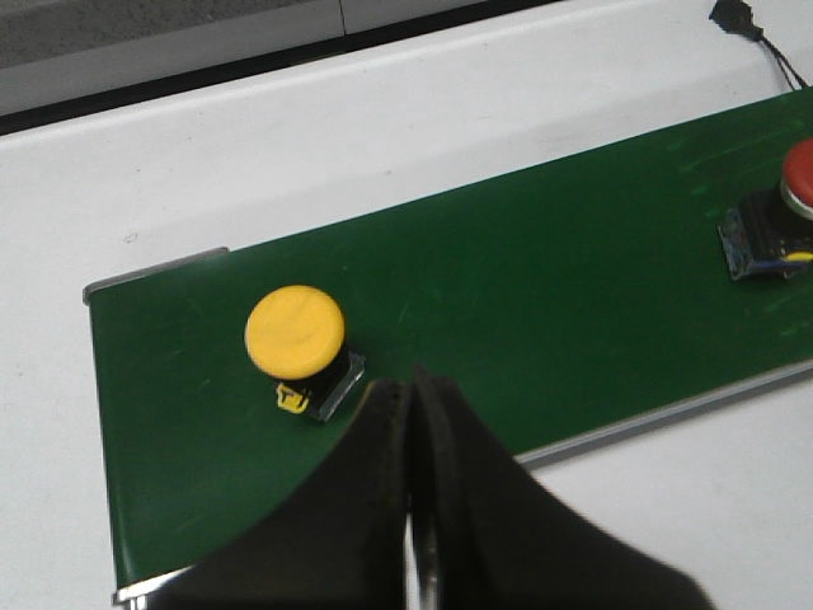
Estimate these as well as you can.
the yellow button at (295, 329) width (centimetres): 4
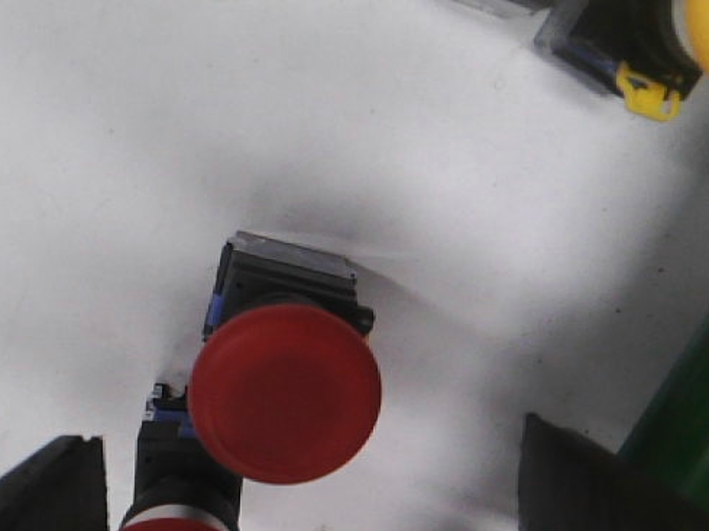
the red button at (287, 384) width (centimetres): 4
